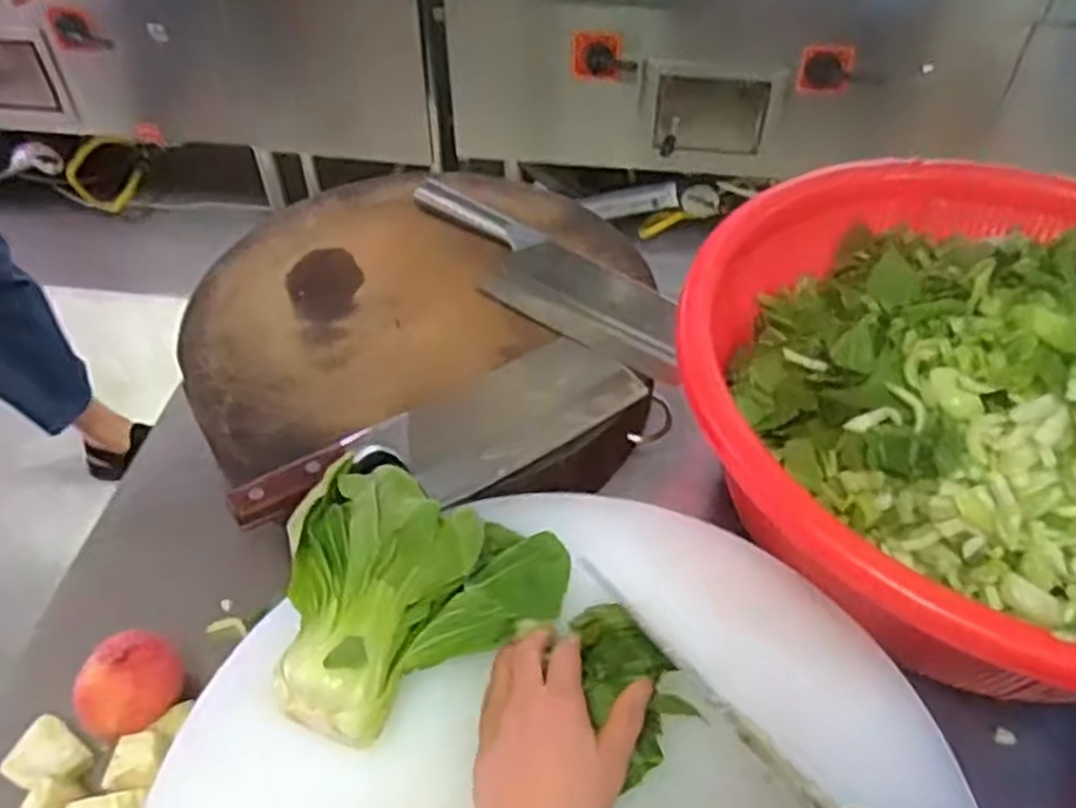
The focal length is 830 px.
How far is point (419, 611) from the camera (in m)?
0.487
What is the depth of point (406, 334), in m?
0.698
